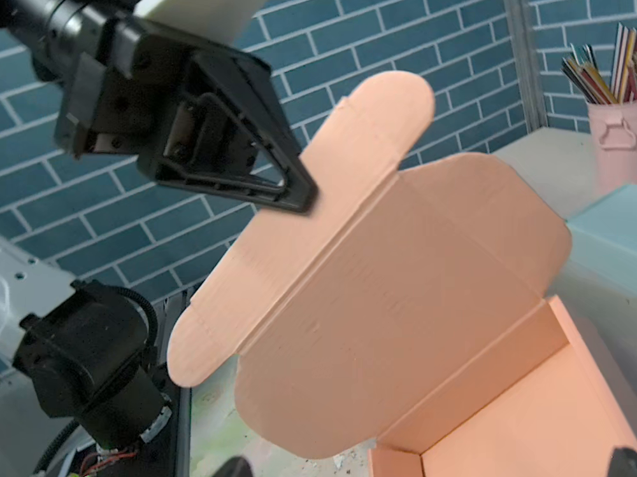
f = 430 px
Depth-wise, the surface at (113,344) or the surface at (262,409): which comes first? The surface at (262,409), it seems.
Depth-wise, the surface at (294,226) or the surface at (550,131): which comes first? The surface at (294,226), it seems.
What distance is the surface at (604,441) from the camera at in mm? Its depth is about 191 mm.
The surface at (604,441) from the surface at (294,219), distance in mm? About 188 mm apart.
Roughly how far is the surface at (245,278) from the surface at (113,344) in the actual scene in mm? About 250 mm, straight-line.
Is the surface at (245,278) in excess of 330 mm from the lens? no
